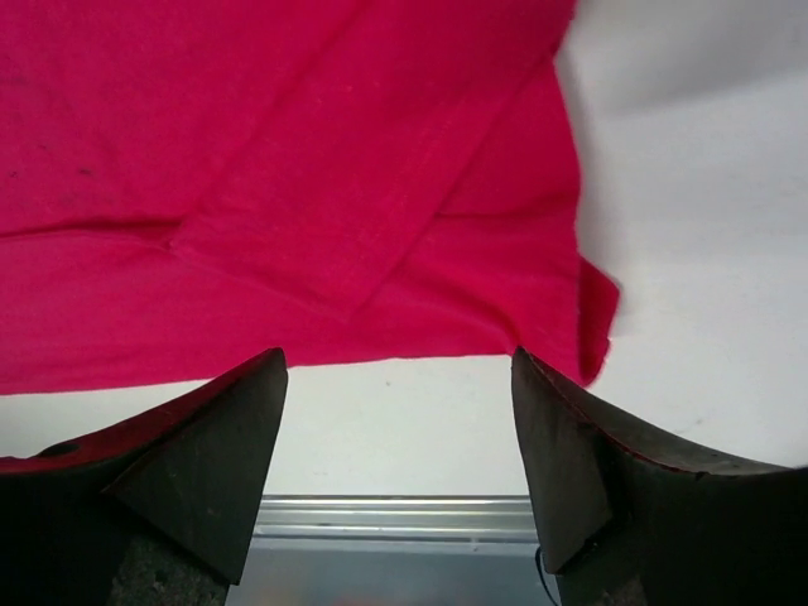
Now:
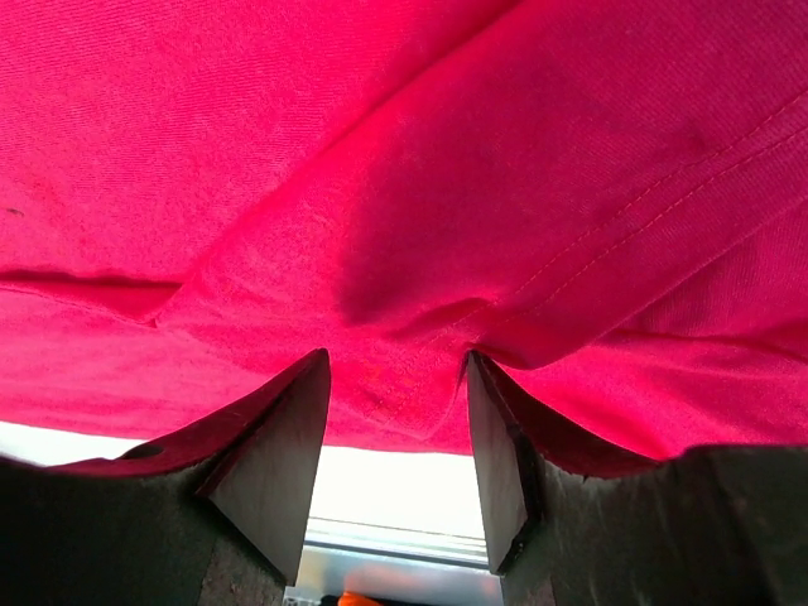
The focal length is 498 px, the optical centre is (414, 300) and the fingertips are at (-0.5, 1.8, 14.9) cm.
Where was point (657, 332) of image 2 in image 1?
[461, 213]
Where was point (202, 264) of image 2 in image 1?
[206, 192]
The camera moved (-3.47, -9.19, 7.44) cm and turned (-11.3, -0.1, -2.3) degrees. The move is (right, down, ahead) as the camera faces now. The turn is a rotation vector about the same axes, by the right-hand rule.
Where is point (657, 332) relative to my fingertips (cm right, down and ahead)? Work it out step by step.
Same point in image 1: (461, 213)
Lens distortion: small
With the camera's turn undone = (461, 213) rotated by (11.3, 0.1, 2.3) degrees = (470, 109)
Disparity in y = 109 − 332 = -223 px
Pixels from centre = 109 − 300 = -191 px
Depth = (focal length × move down − pixels from centre × move ahead) / disparity = (498 × (-9.19) − (-191) × 7.44) / (-223) = (-4576.62 − (-1421.04)) / (-223) = -3155.58 / (-223) = 14.2 cm
Right of the camera = (x − centre x) × depth / focal length = (657 − 414) × 14.2 / 498 = 6.9 cm
Down from the camera = (y − centre y) × depth / focal length = (332 − 300) × 14.2 / 498 = 0.9 cm
Offset = (right, down, depth) − fingertips = (6.9, 0.9, 14.2) − (-0.5, 1.8, 14.9) = (7.4, -0.9, -0.7) cm
Between the fingers? no
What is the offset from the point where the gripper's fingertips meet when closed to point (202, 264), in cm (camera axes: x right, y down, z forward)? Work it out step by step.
Same point in image 1: (206, 192)
Lens distortion: small
With the camera's turn undone = (206, 192) rotated by (11.3, 0.1, 2.3) degrees = (200, 74)
Disparity in y = 74 − 264 = -190 px
Pixels from centre = 74 − 300 = -226 px
Depth = (focal length × move down − pixels from centre × move ahead) / disparity = (498 × (-9.19) − (-226) × 7.44) / (-190) = (-4576.62 − (-1681.44)) / (-190) = -2895.18 / (-190) = 15.2 cm
Right of the camera = (x − centre x) × depth / focal length = (202 − 414) × 15.2 / 498 = -6.5 cm
Down from the camera = (y − centre y) × depth / focal length = (264 − 300) × 15.2 / 498 = -1.1 cm
Offset = (right, down, depth) − fingertips = (-6.5, -1.1, 15.2) − (-0.5, 1.8, 14.9) = (-6.0, -2.9, 0.3) cm
Between the fingers? no
